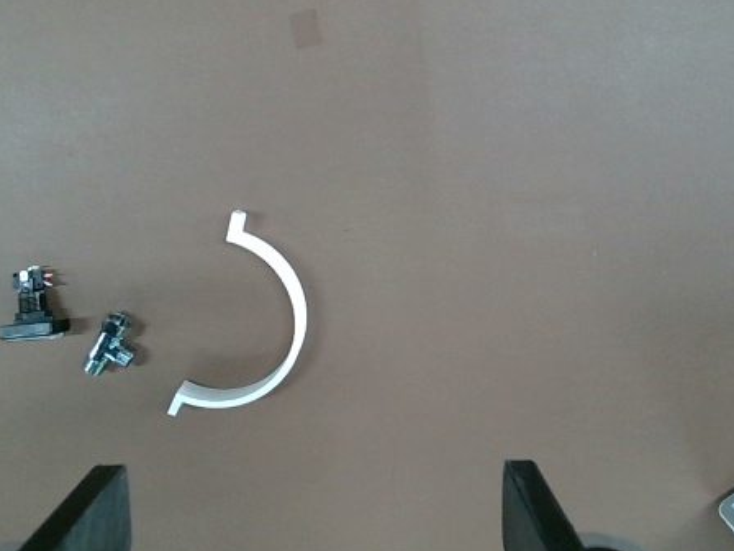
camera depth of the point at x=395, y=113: 21.1 inches
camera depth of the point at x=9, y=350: 23.4 inches
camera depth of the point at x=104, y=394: 23.7 inches
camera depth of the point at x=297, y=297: 22.2 inches
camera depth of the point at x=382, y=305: 22.6 inches
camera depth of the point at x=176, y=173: 21.8 inches
